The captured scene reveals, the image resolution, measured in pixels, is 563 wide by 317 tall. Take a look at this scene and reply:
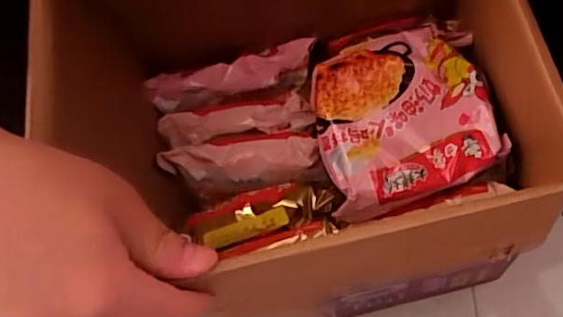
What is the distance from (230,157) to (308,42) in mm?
120

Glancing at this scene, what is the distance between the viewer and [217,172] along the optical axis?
20.04 inches

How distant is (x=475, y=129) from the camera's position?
42.9 centimetres

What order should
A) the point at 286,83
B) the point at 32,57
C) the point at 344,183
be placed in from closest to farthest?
1. the point at 32,57
2. the point at 344,183
3. the point at 286,83

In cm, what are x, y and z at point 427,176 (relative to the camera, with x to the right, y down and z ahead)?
(10.9, 1.4, 42.6)

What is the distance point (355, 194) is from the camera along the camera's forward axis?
42.7 centimetres

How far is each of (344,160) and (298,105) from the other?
10.1cm

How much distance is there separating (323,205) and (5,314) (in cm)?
23.7

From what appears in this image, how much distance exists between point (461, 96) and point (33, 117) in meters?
0.291

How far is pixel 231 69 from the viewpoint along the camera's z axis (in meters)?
0.524

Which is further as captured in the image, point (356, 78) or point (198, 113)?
point (198, 113)

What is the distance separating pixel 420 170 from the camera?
428 mm

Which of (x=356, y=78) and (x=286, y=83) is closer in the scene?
(x=356, y=78)

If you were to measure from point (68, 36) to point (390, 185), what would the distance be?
0.796 feet

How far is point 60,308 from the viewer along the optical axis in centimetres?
28.1

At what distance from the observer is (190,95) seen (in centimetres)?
54.0

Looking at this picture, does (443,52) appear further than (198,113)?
No

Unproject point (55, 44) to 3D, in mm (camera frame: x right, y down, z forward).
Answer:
(-141, -74, 402)

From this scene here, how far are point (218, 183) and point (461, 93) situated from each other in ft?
0.724

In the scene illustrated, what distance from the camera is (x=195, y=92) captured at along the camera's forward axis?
540mm

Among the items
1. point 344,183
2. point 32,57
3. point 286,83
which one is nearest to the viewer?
point 32,57

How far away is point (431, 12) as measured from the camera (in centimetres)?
50.3

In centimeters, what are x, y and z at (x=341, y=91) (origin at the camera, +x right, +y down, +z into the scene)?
(4.6, -5.2, 44.6)
